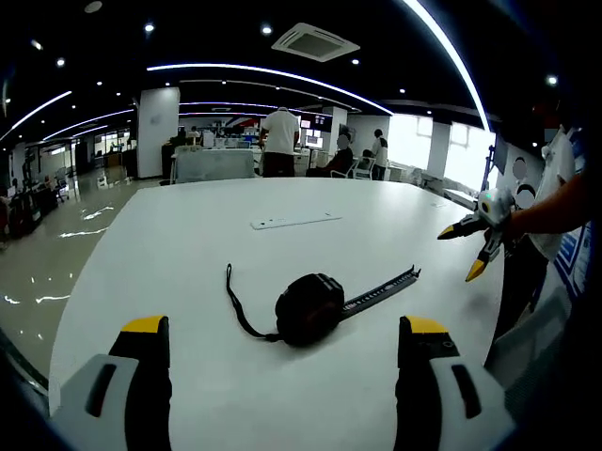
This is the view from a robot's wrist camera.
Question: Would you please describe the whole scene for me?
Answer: A wide-angle view shows a large white table in an open-plan office, with gripper jaws at the lower edges of the picture. Someone at the right holds another gripper with yellow tips over the table. Several people stand or sit in the background beneath a dark ceiling with bright strip lights.

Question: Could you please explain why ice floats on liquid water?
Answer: Ice floats because it is less dense than liquid water.

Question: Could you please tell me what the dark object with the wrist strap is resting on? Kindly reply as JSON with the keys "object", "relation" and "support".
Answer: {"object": "dark object with a wrist strap", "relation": "on", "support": "white table"}

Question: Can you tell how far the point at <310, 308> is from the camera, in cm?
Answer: 19.6 centimetres

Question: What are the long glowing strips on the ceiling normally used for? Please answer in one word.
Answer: Lighting

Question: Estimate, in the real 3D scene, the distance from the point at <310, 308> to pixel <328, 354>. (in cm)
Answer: 7.0 centimetres

